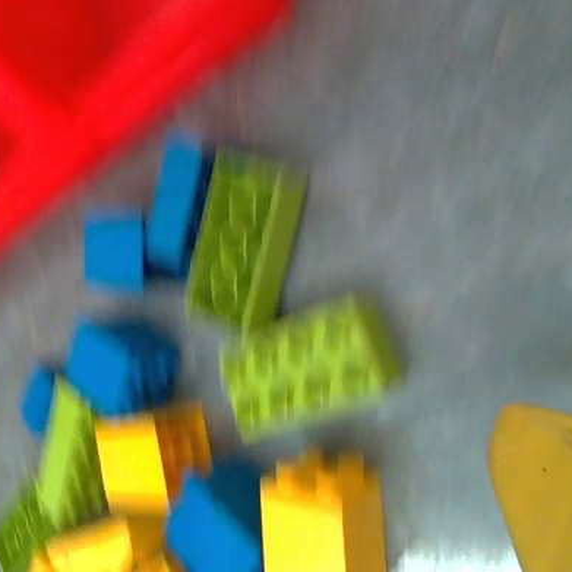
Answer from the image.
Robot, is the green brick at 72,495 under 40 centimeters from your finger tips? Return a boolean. True
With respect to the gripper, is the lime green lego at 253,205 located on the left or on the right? Right
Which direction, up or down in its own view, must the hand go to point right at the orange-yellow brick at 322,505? Down
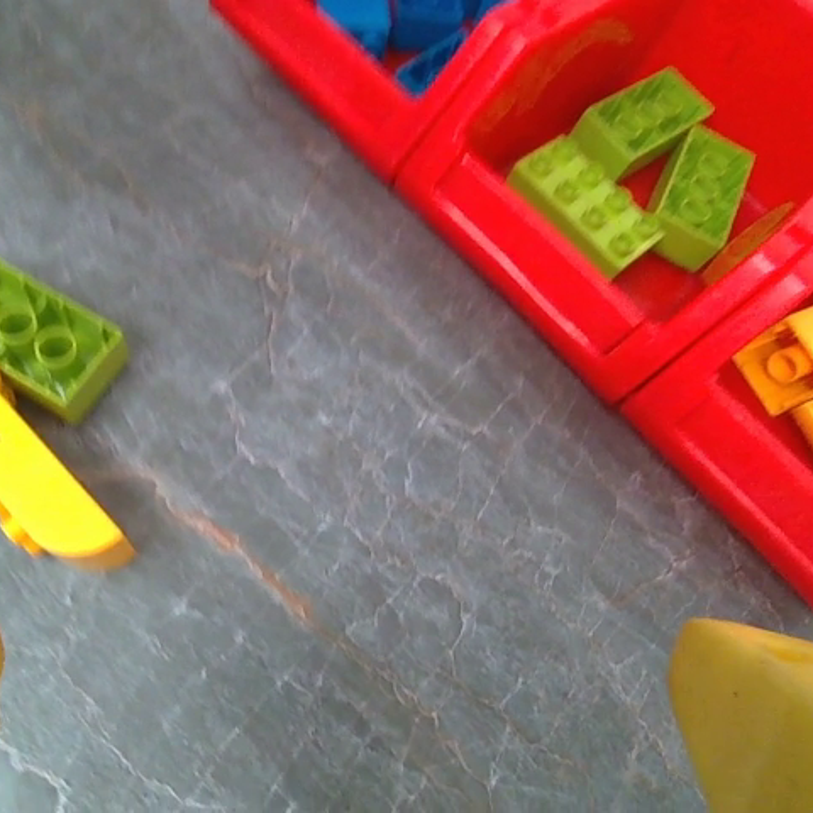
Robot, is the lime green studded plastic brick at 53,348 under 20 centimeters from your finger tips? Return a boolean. True
